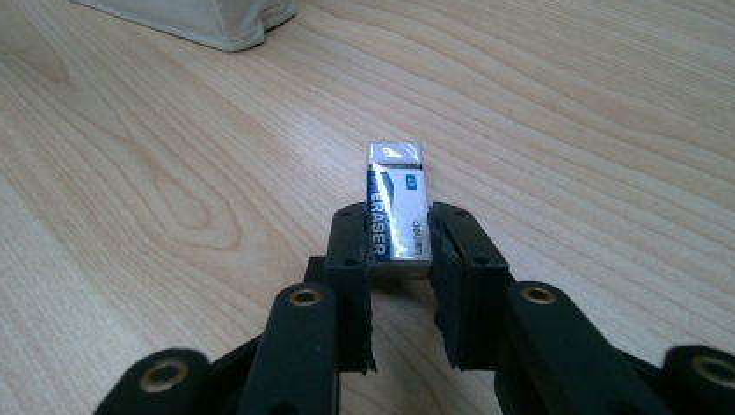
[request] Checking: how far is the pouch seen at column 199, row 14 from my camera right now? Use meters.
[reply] That's 0.16 meters.
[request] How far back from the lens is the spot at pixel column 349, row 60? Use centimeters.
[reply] I'd estimate 16 centimeters.
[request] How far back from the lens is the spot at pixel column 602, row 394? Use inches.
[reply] 2 inches or so.
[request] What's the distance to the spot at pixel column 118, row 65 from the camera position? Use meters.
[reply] About 0.17 meters from the camera.
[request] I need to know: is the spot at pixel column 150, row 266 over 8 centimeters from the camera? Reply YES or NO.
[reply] YES
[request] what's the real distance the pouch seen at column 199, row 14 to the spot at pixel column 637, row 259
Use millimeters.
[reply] Around 187 millimeters, point to point.
